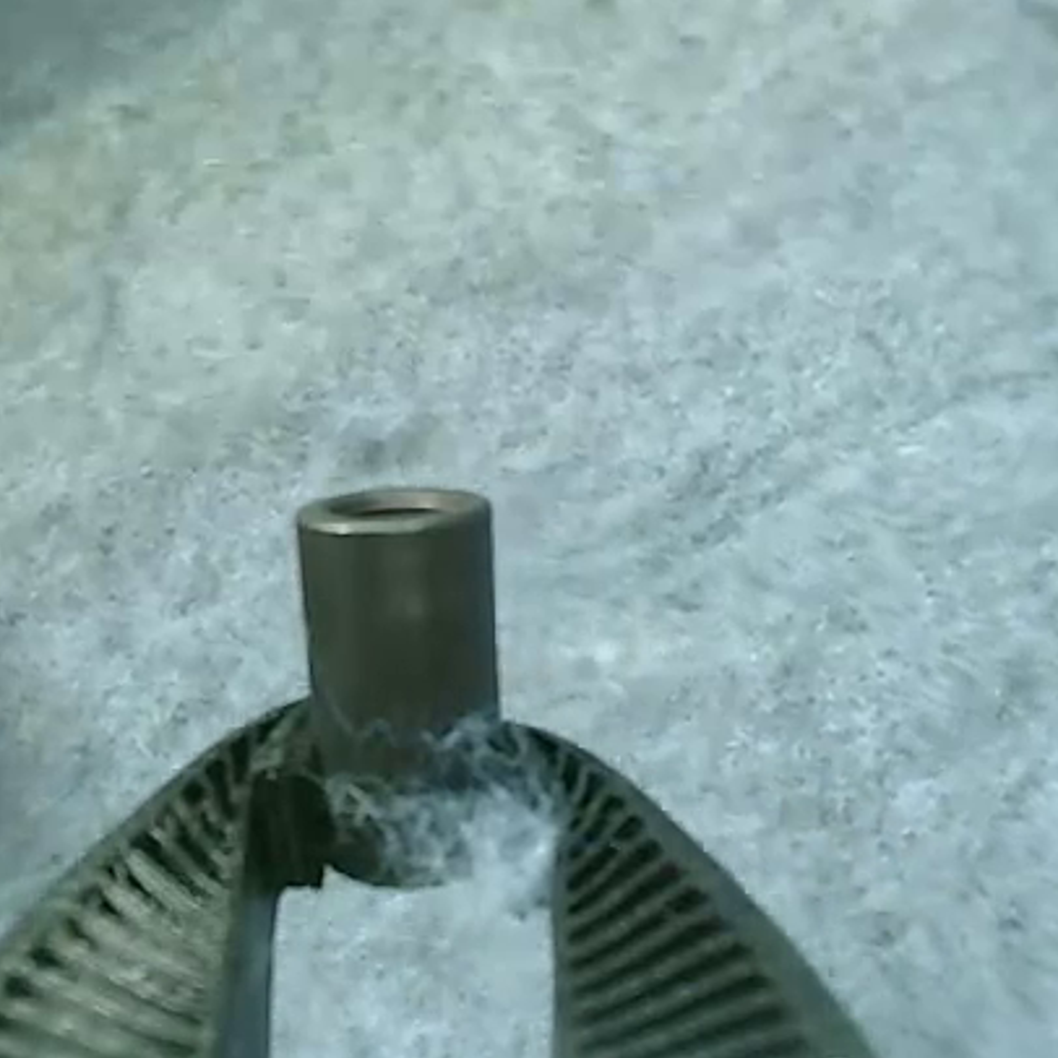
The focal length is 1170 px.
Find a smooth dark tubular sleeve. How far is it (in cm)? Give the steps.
Location: (392, 600)
Endpoints: (392, 491), (409, 796)
Size in pixels = √((409 − 392)² + (796 − 491)²) = 305 px
Real size ≈ 2.7 cm
Depth = focal length × real size ÷ size in pixels = 1170 × 2.7 ÷ 305 = 10.4 cm
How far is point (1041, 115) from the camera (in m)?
0.181
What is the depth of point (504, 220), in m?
0.204
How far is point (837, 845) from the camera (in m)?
0.158
